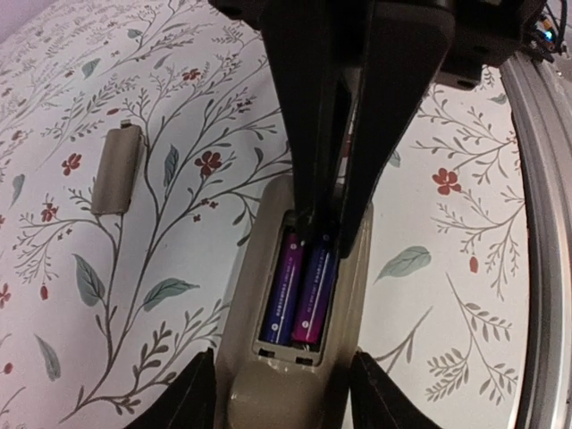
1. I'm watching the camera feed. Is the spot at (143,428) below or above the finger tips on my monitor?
below
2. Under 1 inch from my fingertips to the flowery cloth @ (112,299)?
no
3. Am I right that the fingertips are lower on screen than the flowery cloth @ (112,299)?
yes
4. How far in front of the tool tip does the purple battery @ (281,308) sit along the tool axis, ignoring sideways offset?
roughly 0.6 inches
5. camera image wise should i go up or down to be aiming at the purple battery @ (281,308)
up
